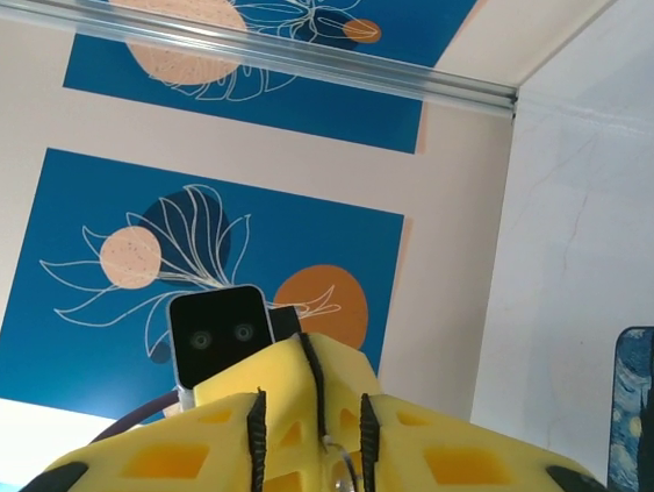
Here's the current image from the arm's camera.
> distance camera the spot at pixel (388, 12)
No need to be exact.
66 centimeters
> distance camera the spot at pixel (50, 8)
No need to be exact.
76 centimeters
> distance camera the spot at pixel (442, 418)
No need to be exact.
8 centimeters
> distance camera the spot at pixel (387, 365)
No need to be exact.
75 centimeters
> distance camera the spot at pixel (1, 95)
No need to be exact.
76 centimeters
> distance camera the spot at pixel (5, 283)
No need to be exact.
72 centimeters
